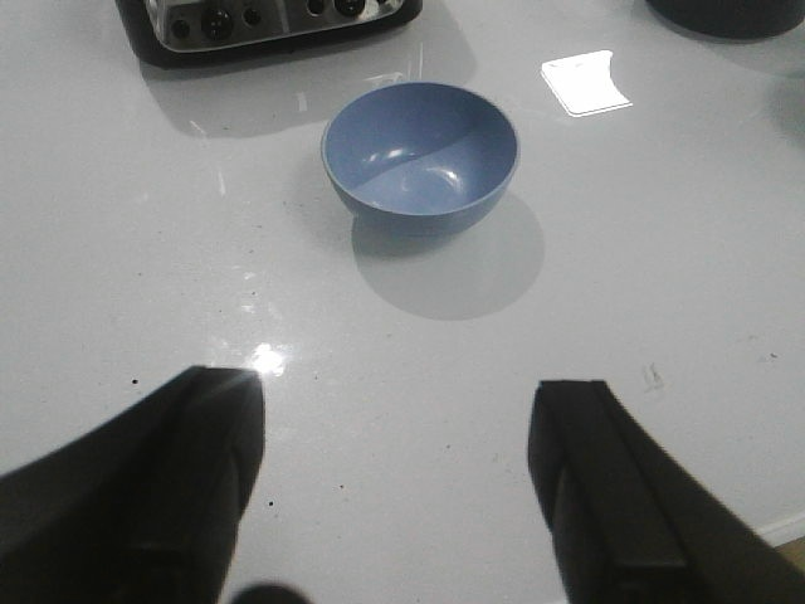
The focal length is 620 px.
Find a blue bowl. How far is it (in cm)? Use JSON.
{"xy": [420, 154], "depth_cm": 48.1}
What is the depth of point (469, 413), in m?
0.360
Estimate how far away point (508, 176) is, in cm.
39.4
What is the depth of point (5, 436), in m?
0.357
